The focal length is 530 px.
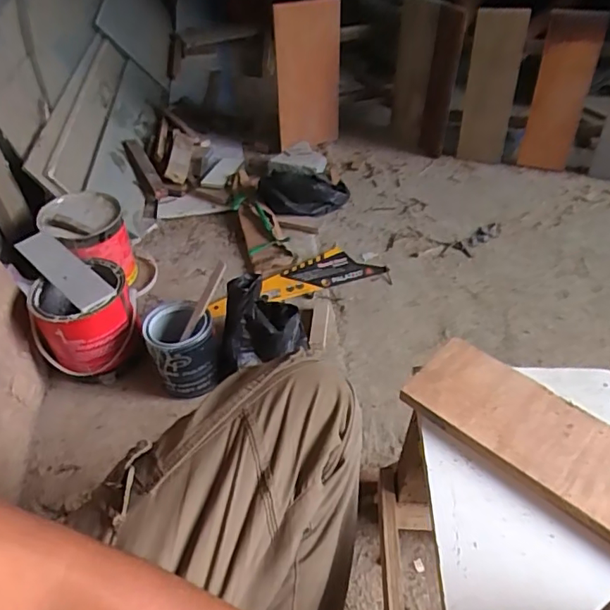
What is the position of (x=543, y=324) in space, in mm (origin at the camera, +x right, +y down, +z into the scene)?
(434, 35, 972)

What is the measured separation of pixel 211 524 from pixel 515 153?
1280 mm

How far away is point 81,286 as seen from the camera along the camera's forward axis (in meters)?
0.852

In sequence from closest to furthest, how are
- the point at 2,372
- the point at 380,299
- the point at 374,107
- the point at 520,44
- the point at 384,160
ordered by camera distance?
the point at 2,372 < the point at 380,299 < the point at 520,44 < the point at 384,160 < the point at 374,107

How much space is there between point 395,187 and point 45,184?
0.804m

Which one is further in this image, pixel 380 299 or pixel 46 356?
pixel 380 299

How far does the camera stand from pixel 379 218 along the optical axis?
123.9 cm

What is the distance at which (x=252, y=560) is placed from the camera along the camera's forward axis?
1.353 ft

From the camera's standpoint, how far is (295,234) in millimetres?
1198

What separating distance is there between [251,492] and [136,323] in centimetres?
56.8

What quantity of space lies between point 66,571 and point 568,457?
43.6 cm

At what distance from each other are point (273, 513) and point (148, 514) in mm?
95

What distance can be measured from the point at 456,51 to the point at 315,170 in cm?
43.3

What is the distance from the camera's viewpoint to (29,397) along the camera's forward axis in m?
0.851

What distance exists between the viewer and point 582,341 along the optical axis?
0.935 meters

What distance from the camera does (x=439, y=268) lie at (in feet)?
3.580

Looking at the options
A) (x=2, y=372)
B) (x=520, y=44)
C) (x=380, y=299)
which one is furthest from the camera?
(x=520, y=44)

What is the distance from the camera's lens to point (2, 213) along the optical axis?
1021 mm

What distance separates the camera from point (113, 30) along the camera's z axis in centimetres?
169.7

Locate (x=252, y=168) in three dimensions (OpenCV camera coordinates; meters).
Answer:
(-0.135, -0.352, 1.377)

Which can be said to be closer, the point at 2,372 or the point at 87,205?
the point at 2,372

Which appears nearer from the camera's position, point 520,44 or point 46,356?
point 46,356

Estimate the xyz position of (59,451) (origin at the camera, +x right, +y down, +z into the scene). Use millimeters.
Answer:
(-372, 222, 807)
